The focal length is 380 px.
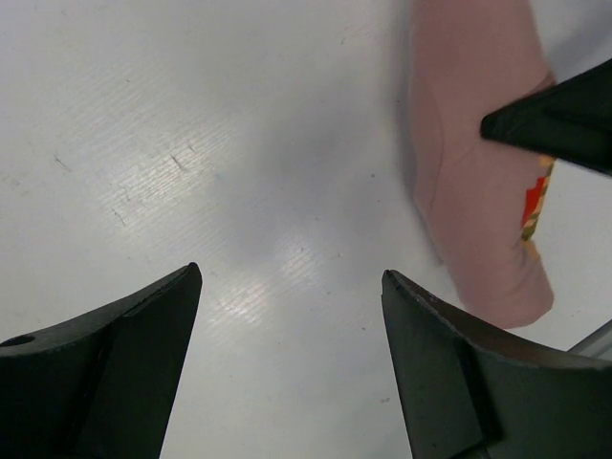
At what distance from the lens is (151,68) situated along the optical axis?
278 millimetres

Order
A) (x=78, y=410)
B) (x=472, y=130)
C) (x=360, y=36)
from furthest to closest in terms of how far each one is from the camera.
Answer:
1. (x=360, y=36)
2. (x=472, y=130)
3. (x=78, y=410)

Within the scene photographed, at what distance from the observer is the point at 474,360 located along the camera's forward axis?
0.069 metres

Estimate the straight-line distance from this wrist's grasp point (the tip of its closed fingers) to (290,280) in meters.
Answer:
0.184

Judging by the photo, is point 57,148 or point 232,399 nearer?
point 57,148

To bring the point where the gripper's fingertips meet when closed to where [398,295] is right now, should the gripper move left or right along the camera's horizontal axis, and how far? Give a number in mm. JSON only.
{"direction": "right", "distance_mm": 37}

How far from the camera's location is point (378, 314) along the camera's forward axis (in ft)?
1.156

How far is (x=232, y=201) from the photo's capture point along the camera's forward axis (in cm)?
30.9

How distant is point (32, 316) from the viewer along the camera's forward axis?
0.304 metres

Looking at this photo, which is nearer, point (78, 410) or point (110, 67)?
point (78, 410)

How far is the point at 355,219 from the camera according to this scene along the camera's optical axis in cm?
32.8

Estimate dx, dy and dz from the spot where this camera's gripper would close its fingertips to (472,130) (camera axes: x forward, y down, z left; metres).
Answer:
(0.090, -0.083, -0.114)

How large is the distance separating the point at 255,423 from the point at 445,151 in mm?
296

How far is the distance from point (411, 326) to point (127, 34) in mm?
286

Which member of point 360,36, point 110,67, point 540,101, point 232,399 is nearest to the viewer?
point 540,101

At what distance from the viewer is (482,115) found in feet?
0.774

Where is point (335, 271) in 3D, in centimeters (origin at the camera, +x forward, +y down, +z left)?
(33.6, 3.5, -2.7)

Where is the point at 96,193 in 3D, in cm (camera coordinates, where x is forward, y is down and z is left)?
(29.2, -3.0, 16.4)

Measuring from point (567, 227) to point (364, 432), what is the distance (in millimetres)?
288

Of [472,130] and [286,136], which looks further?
[286,136]

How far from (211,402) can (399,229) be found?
0.768ft

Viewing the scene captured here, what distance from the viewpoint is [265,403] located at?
0.354 metres

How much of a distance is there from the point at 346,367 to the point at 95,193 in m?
0.269

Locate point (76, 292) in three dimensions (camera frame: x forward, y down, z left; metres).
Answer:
(0.305, 0.049, 0.188)

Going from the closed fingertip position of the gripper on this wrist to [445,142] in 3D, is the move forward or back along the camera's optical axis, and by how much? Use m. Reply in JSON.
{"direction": "forward", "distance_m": 0.098}

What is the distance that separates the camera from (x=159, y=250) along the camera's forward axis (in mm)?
308

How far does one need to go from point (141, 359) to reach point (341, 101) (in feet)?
0.853
